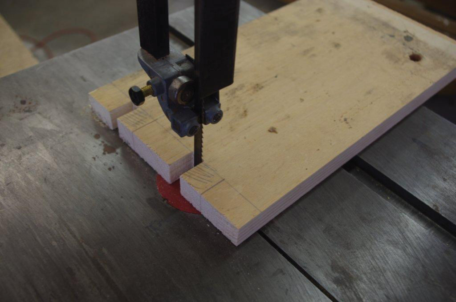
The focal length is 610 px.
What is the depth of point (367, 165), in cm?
58.5
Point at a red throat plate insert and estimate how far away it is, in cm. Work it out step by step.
Position in the image: (174, 195)
Endpoints: (156, 178), (200, 214)
Span in pixels = sqrt((200 - 156)^2 + (214 - 178)^2) = 57 px
Real span: about 5.0 cm
Distance = focal length * real span / span in pixels = 610 * 5.0 / 57 = 53.5 cm
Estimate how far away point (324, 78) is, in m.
0.618
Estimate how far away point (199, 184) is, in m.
0.520
